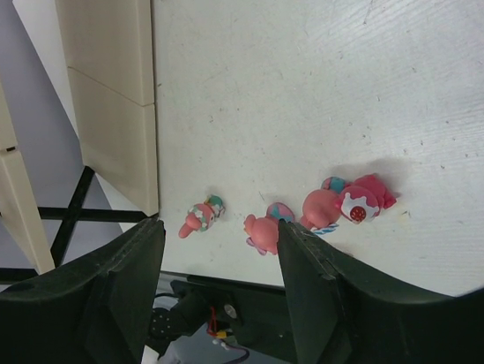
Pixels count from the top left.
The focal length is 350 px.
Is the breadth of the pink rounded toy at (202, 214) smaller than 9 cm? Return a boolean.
True
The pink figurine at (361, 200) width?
About 3.8 cm.
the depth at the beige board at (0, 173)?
About 44.7 cm.
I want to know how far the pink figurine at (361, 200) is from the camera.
About 30.6 cm.
